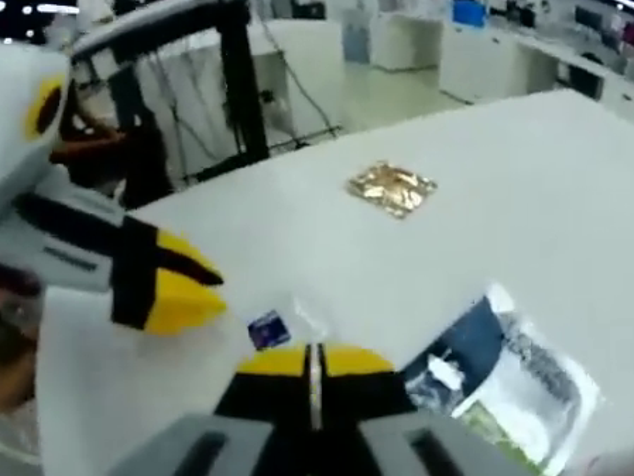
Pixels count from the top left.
Report the depth value at pixel (373, 329). (Unit: cm) Format: JSON Answer: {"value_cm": 16.1}
Report the depth value at pixel (434, 112). (Unit: cm) Format: JSON Answer: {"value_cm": 209.3}
Report the depth value at pixel (247, 119). (Unit: cm) Format: JSON Answer: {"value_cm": 51.4}
Report the depth value at pixel (456, 178). (Unit: cm) Format: JSON Answer: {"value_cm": 25.5}
